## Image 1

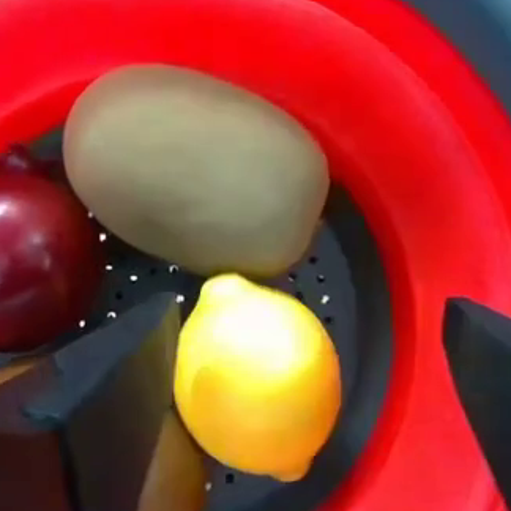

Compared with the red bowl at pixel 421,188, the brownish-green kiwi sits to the left in the photo.
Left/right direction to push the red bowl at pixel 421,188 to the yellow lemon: left.
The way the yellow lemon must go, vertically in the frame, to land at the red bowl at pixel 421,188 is up.
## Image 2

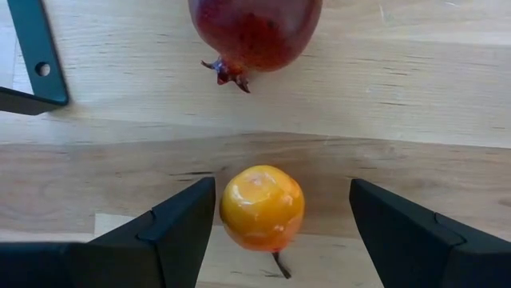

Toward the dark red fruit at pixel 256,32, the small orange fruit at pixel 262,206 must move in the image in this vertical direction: up.
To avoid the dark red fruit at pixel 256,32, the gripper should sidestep right.
